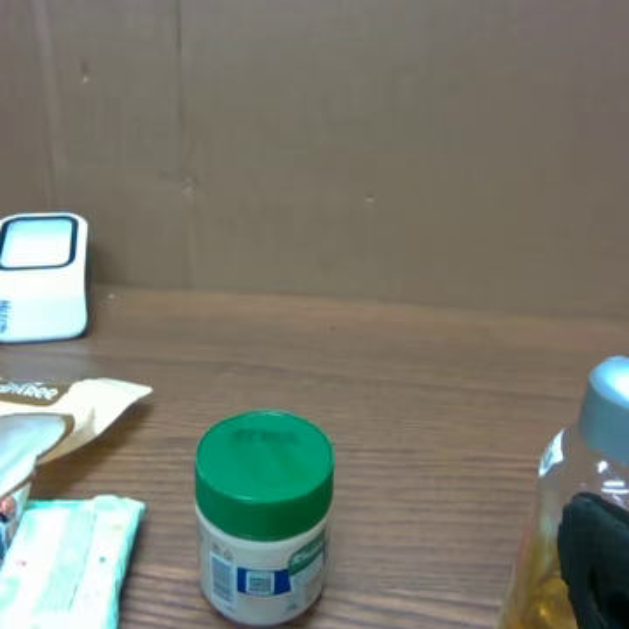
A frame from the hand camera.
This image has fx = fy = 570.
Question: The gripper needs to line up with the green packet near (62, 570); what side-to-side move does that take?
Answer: left: 0.110 m

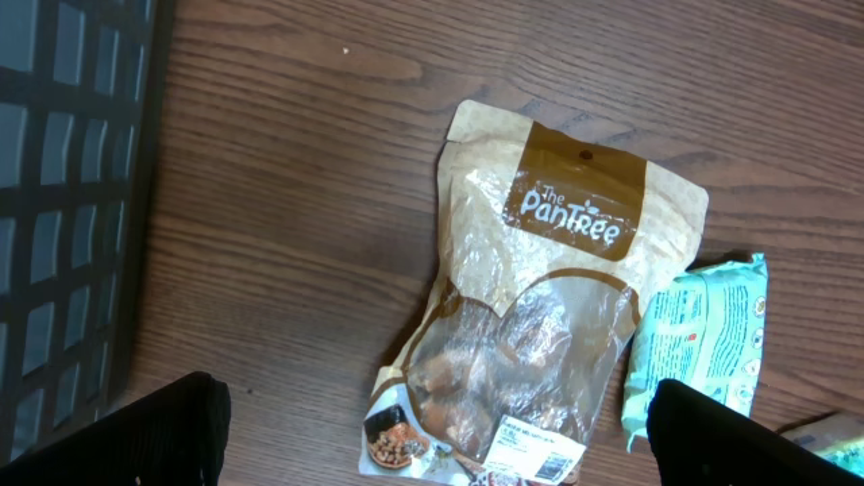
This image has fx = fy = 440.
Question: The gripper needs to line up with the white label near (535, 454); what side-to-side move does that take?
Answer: right: 0.059 m

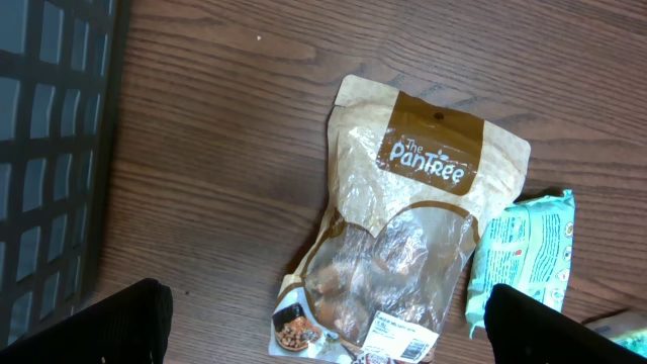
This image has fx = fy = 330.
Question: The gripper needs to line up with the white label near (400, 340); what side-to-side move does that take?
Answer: right: 0.059 m

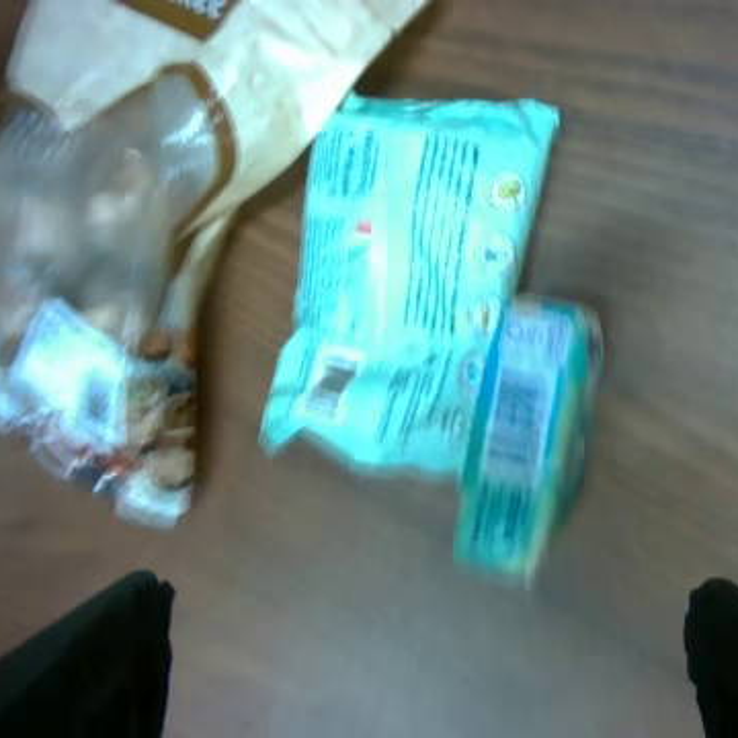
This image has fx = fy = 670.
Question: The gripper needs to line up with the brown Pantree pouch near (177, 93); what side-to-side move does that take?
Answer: left: 0.087 m

